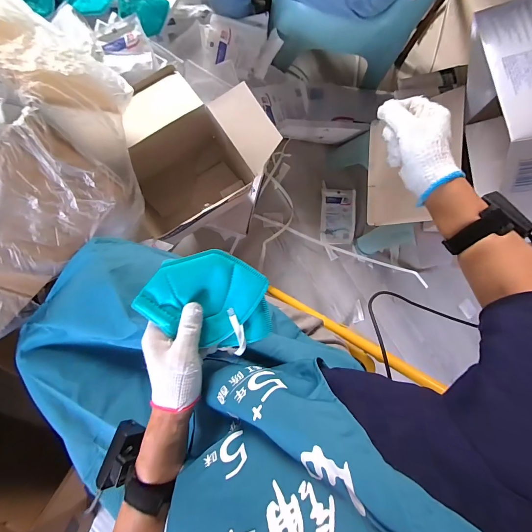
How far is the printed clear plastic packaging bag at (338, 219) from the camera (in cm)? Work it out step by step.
Edges: (339, 189), (337, 244)
Actual span ≈ 19.5 cm
Span in the image = √((339 - 337)² + (244 - 189)²) = 55 px
Focal length ≈ 300 px
Distance = focal length × actual span / span in the image = 300 × 19.5 / 55 = 106.4 cm
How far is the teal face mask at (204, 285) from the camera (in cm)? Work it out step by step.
Edges: (131, 303), (267, 303)
Actual span ≈ 15.1 cm
Span in the image = 267 - 131 = 136 px
Distance = focal length × actual span / span in the image = 300 × 15.1 / 136 = 33.3 cm
